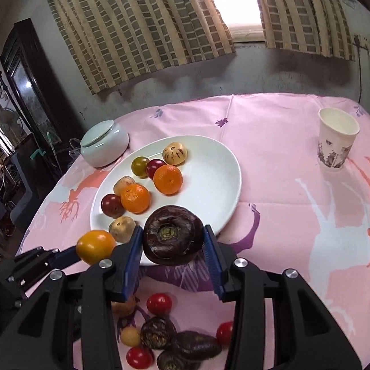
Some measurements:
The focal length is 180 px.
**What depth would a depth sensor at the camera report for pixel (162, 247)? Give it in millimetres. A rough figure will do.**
~104 millimeters

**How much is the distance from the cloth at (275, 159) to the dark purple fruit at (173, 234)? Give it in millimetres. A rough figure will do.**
~235 millimeters

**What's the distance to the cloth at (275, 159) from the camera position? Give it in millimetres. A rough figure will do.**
~264 millimeters

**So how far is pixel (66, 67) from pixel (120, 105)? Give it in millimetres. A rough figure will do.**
~584 millimeters

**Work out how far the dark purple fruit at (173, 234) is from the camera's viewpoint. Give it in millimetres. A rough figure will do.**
~109 millimeters

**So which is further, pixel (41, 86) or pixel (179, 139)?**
Pixel (41, 86)

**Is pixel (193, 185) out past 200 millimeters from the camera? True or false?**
True

